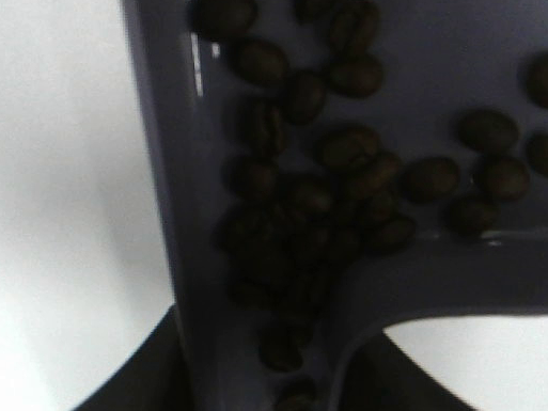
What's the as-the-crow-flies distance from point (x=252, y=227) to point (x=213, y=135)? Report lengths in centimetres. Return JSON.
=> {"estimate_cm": 2.4}
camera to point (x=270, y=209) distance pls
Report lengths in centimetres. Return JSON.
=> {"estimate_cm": 12.3}
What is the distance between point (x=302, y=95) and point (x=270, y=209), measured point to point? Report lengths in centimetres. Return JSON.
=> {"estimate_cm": 2.7}
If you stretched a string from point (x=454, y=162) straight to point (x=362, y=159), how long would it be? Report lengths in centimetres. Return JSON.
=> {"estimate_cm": 2.2}
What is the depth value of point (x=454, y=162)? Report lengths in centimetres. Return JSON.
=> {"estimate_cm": 12.2}
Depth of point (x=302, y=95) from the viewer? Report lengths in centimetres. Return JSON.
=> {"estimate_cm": 11.3}
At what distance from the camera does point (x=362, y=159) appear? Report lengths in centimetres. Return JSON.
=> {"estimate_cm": 11.8}
